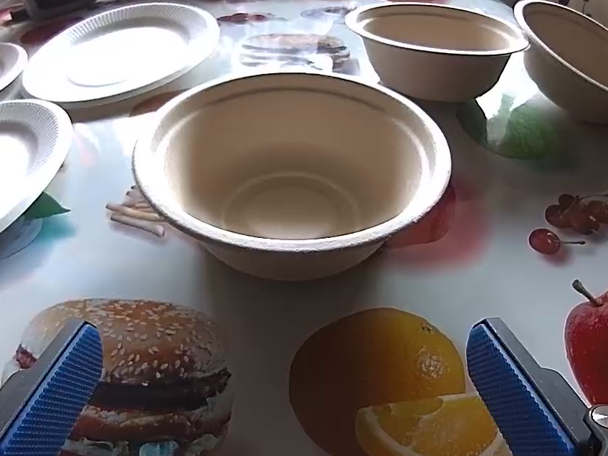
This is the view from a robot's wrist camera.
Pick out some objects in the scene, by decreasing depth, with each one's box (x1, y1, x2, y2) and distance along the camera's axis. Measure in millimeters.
- white paper plate: [22, 2, 219, 106]; 358 mm
- beige paper bowl: [346, 4, 528, 102]; 233 mm
- beige paper bowl: [133, 71, 451, 280]; 230 mm

